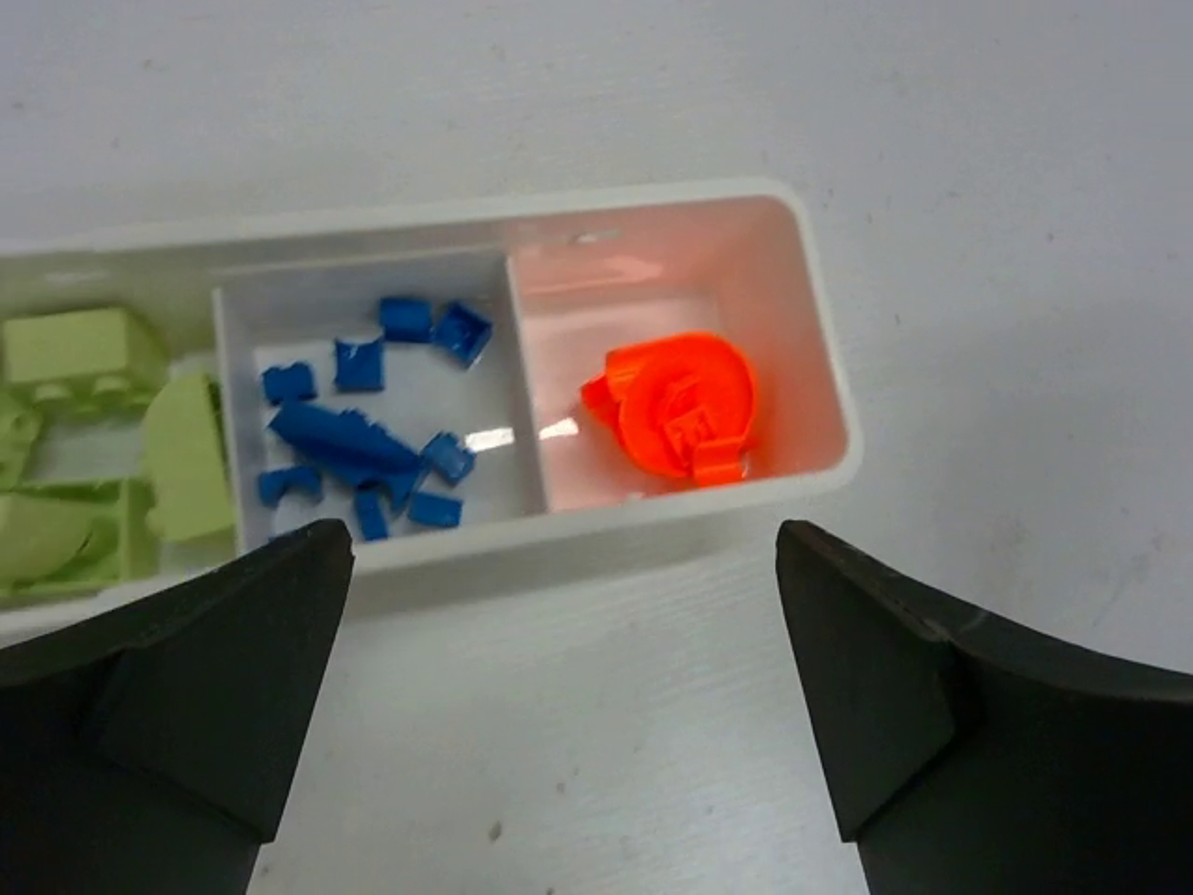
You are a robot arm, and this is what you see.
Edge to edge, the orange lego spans 2 inches.
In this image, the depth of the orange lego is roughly 9 inches.
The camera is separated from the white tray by 9 inches.
